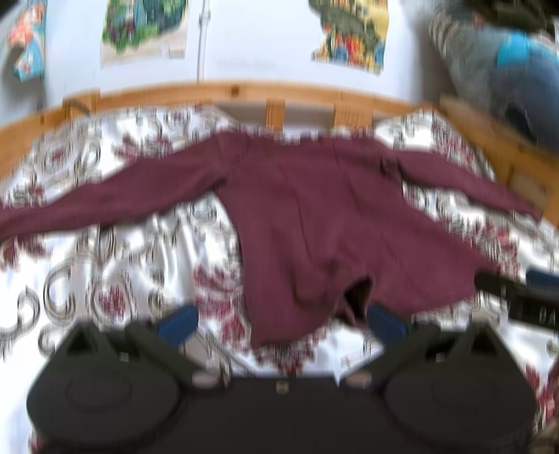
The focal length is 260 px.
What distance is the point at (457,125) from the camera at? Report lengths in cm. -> 61.0 cm.
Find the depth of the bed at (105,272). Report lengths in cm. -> 24.2 cm.
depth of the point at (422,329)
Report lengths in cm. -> 8.3 cm.
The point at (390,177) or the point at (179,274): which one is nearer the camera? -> The point at (179,274).
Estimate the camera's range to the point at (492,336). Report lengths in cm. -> 6.6 cm.
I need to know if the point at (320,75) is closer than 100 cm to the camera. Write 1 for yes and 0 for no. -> 1
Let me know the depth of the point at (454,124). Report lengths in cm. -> 62.1 cm.
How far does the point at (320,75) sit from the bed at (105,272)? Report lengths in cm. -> 71.3 cm.
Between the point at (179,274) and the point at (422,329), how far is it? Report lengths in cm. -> 25.7 cm.
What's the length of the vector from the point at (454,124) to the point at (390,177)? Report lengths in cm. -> 42.1 cm.
